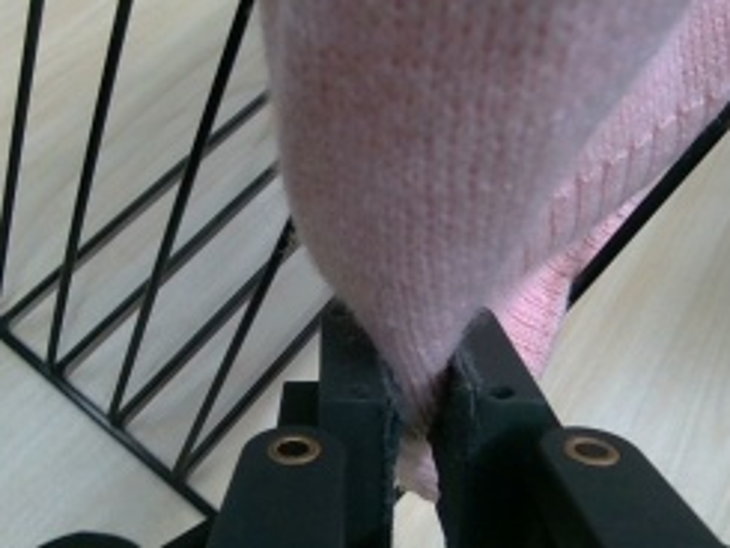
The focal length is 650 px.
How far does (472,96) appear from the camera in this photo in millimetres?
67

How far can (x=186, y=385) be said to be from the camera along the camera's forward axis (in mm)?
254

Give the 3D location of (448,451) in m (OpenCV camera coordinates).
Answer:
(0.011, 0.024, 0.087)

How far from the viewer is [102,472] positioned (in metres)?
0.233

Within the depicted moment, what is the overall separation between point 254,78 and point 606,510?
1.020ft

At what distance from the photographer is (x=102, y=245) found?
27.8 centimetres

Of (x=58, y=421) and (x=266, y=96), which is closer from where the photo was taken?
(x=58, y=421)

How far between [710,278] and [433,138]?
0.988 feet

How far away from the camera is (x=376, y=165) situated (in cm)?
7.4

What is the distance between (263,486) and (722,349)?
0.983 feet

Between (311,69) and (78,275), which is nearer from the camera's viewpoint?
(311,69)

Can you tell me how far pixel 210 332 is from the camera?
0.266 metres

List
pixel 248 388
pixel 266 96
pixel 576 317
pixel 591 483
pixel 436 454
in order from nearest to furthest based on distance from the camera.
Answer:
pixel 591 483 → pixel 436 454 → pixel 248 388 → pixel 576 317 → pixel 266 96

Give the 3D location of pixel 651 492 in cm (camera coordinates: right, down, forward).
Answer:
(2.8, 2.2, 6.4)

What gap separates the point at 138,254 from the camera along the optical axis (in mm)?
279

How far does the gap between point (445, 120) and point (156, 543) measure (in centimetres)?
21.1

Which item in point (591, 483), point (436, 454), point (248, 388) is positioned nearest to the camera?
point (591, 483)

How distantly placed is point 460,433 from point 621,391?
0.229 meters

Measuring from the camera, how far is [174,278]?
0.904ft

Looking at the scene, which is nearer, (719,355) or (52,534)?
(52,534)

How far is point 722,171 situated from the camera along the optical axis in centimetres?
35.9

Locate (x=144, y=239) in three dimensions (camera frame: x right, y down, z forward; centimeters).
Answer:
(-9.7, -1.5, 28.3)

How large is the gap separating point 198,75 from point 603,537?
0.320 metres
